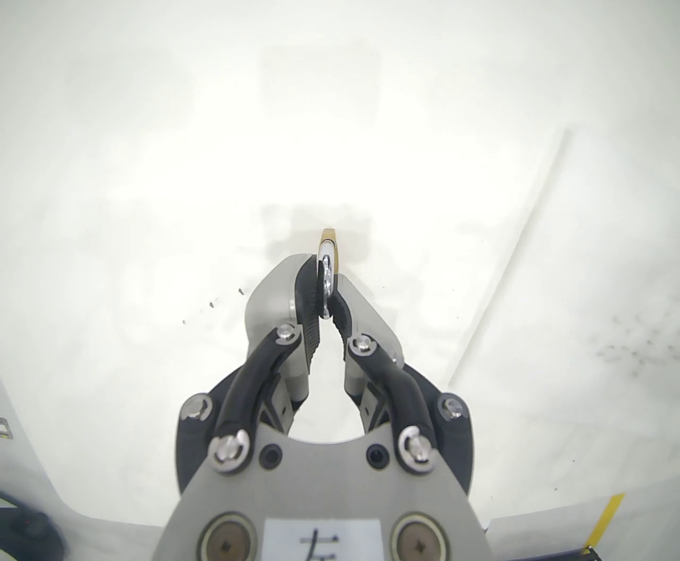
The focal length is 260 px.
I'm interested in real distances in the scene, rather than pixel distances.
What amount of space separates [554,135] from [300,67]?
15.9 cm

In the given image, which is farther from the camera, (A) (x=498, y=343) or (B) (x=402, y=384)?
(A) (x=498, y=343)

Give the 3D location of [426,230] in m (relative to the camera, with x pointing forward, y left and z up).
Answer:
(0.163, -0.061, 0.032)

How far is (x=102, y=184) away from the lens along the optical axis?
15.2 cm

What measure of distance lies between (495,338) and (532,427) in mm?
104

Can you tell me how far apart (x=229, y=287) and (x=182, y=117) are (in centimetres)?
10.6

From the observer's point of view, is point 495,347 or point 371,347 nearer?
point 371,347

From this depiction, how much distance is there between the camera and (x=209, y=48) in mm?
134

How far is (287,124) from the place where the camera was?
14.6cm

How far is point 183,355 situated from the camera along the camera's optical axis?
0.187 m

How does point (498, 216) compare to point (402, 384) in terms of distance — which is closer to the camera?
point (402, 384)

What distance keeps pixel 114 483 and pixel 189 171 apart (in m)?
0.305

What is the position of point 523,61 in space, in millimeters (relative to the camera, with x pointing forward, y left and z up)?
(137, -113, 129)

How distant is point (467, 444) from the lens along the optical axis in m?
0.066

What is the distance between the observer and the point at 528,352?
188 millimetres

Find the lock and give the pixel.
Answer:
(330, 237)

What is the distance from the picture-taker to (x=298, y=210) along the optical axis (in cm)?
15.9

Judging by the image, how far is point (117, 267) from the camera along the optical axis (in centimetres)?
16.7
